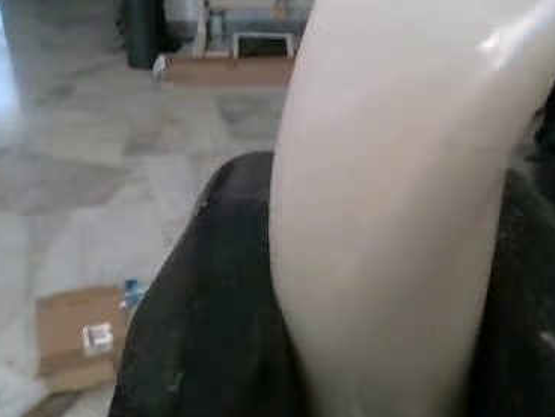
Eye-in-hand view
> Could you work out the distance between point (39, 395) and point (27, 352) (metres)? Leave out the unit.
0.110
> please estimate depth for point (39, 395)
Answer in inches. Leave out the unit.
42.1
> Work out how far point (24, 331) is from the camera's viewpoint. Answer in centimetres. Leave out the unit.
119.8
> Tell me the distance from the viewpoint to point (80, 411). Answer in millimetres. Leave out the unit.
1042
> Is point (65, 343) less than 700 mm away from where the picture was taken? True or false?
false
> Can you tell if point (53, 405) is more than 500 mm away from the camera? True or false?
true
